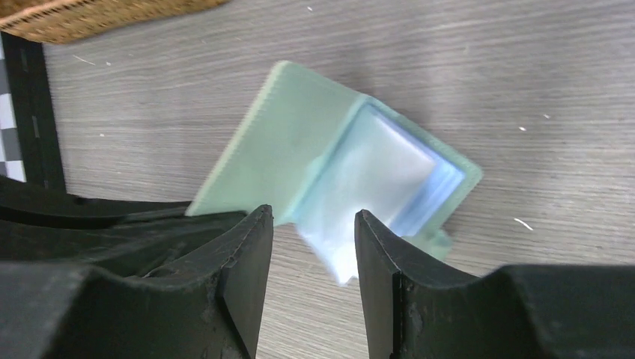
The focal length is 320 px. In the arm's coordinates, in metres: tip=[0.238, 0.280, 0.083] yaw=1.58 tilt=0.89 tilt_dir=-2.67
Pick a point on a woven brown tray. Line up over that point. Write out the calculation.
Woven brown tray: pixel (58, 22)
Going straight down, the gripper lands at: (349, 203)
Offset right in the picture ≈ -0.254 m
Offset up in the picture ≈ 0.134 m
Picture right, in the arm's axes = (cos(yaw), sin(yaw)) = (cos(1.58), sin(1.58)) = (-0.009, 1.000)
Picture up, in the arm's axes = (-sin(yaw), cos(yaw)) = (-1.000, -0.009)
Move = offset right * picture right + offset up * picture up = -0.254 * (-0.009, 1.000) + 0.134 * (-1.000, -0.009) = (-0.132, -0.255) m
New position = tip + move = (0.238, 0.280) + (-0.132, -0.255) = (0.106, 0.025) m
Distance to move = sqrt((-0.132)^2 + (-0.255)^2) = 0.287 m
Lined up before the move (within 0.02 m)? 0.287 >= 0.02, so no
